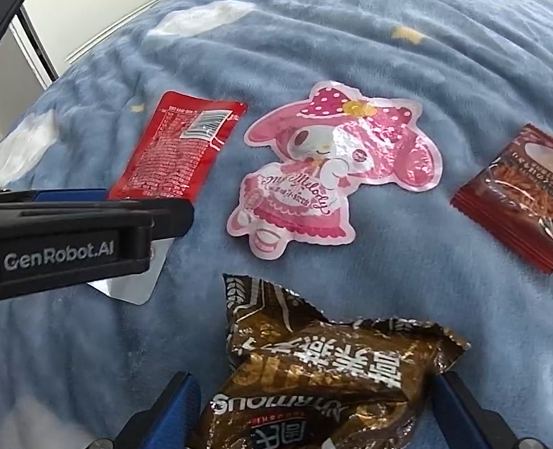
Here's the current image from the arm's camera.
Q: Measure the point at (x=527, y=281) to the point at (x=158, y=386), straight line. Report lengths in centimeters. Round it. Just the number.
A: 16
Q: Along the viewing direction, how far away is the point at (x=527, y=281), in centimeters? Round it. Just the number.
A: 11
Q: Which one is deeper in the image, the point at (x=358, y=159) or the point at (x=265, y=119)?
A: point at (x=265, y=119)
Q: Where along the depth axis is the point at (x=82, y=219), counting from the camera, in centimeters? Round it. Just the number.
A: 9
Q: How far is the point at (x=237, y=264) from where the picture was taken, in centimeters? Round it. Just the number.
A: 15
